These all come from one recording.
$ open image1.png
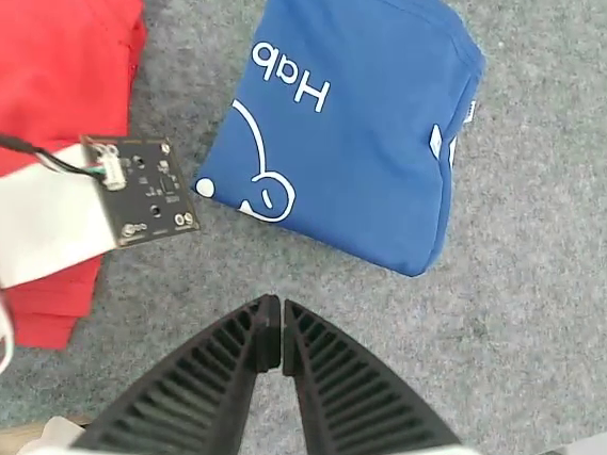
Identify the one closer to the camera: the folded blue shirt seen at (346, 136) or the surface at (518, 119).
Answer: That would be the folded blue shirt seen at (346, 136).
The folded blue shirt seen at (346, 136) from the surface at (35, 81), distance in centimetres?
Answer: Estimated: 15.9 cm.
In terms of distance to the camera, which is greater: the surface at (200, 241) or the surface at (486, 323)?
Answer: The surface at (486, 323) is further.
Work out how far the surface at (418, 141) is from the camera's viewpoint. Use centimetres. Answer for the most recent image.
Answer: Approximately 28.7 cm.
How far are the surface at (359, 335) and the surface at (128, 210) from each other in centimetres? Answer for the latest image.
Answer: Straight line: 19.2 cm.
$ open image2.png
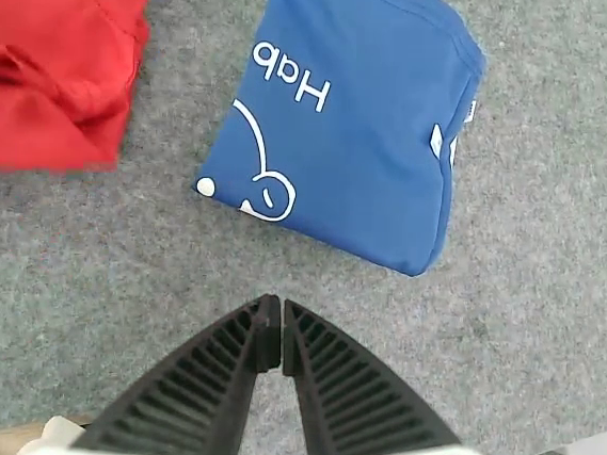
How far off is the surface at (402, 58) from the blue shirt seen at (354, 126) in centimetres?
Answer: Straight line: 5.1 cm.
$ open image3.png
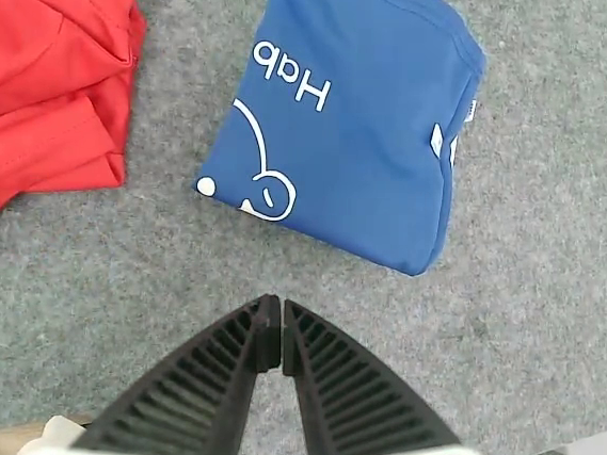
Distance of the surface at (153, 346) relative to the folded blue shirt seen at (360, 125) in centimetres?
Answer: Approximately 17.0 cm.
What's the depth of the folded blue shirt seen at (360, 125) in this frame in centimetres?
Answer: It's 27.8 cm away.
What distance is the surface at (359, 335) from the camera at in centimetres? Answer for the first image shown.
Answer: Estimated at 31.3 cm.
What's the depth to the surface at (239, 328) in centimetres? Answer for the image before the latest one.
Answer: About 12.1 cm from the camera.
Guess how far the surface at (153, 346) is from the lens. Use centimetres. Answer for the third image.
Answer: Maybe 26.5 cm.
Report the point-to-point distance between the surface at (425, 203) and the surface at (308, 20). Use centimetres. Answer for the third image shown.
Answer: Just about 12.3 cm.
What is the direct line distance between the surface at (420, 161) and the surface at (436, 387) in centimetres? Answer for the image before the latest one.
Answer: roughly 16.0 cm
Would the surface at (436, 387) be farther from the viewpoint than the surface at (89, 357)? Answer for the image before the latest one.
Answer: Yes.
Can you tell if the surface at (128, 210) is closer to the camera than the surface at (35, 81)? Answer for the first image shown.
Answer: Yes.
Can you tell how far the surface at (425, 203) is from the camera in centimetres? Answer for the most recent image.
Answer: 28.1 cm or so.
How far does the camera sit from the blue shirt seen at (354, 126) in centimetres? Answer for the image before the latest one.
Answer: 27.8 cm from the camera.
